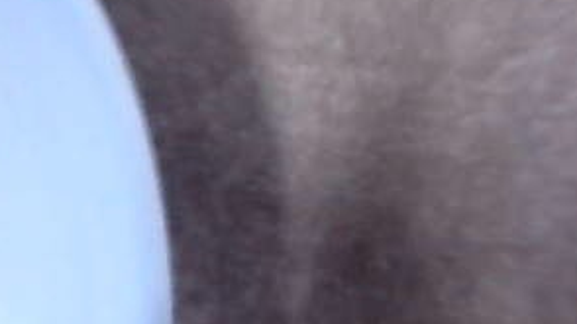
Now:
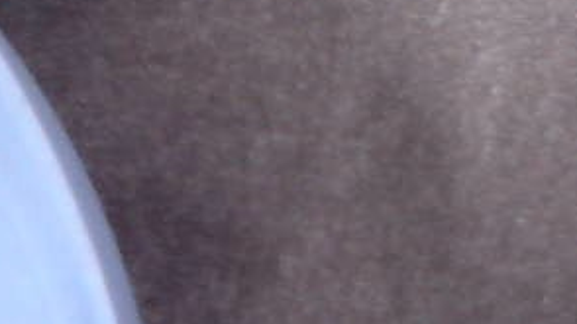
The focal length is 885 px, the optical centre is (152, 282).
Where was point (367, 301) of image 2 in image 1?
[492, 308]
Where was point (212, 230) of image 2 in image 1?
[276, 205]
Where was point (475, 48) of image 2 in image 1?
out of view
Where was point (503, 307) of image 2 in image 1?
out of view
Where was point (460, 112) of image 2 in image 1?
out of view
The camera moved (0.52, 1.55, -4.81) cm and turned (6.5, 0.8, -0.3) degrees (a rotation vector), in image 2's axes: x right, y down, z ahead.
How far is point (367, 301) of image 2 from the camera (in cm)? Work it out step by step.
Match in image 1: (492, 308)
Lens distortion: small
Without the rotation = (492, 308) rotated by (-6.5, -0.8, 0.3) degrees = (481, 411)
Parallax in x = 481 − 367 = 114 px
Pixels from centre = 481 − 152 = 329 px
Depth = (focal length × move right − pixels from centre × move ahead) / parallax = (885 × 0.52 − 329 × (-4.81)) / 114 = (460.2 − (-1582.49)) / 114 = 2042.69 / 114 = 17.9 cm
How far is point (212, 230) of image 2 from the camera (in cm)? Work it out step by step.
Match in image 1: (276, 205)
Lens distortion: small
Without the rotation = (276, 205) rotated by (-6.5, -0.8, 0.3) degrees = (263, 306)
Parallax in y = 306 − 230 = 76 px
Pixels from centre = 306 − 282 = 24 px
Depth = (focal length × move down − pixels from centre × move ahead) / parallax = (885 × 1.55 − 24 × (-4.81)) / 76 = (1371.75 − (-115.44)) / 76 = 1487.19 / 76 = 19.6 cm
